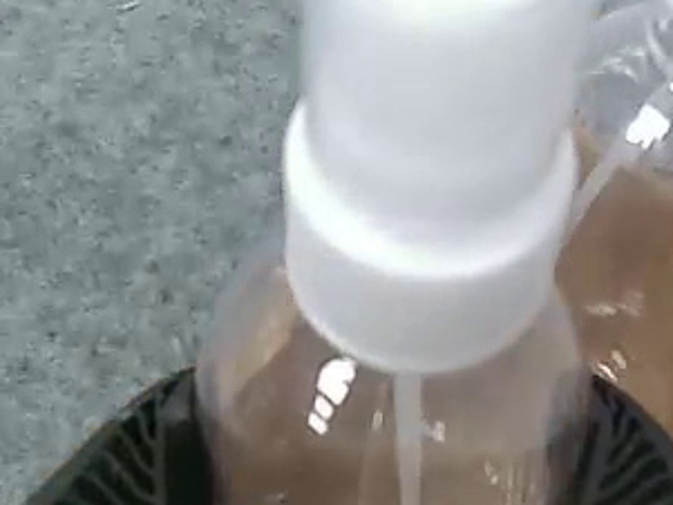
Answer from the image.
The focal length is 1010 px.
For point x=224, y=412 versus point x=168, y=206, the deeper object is point x=168, y=206.
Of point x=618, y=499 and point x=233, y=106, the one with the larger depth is point x=233, y=106.
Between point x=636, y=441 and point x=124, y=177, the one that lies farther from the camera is point x=124, y=177.
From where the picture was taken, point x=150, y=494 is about 11 cm away.
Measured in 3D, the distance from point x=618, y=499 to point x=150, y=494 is 5 cm.
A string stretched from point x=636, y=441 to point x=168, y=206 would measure 13 cm.
